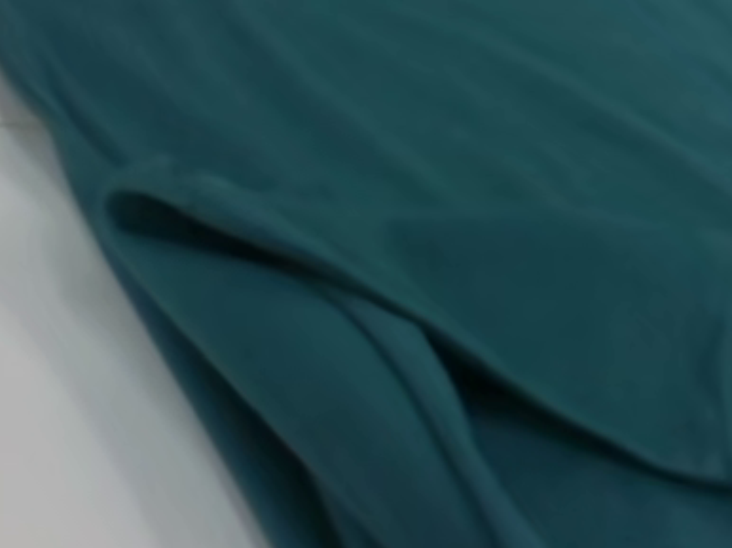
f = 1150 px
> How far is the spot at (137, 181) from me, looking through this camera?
11.7 inches
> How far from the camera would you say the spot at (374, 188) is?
13.2 inches
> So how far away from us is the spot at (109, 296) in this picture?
11.0 inches
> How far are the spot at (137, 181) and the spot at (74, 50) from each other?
2.8 inches
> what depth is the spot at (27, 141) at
12.4 inches
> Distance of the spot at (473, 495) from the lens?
9.7 inches
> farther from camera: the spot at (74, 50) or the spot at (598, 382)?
The spot at (74, 50)
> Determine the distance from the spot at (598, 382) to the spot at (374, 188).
3.4 inches
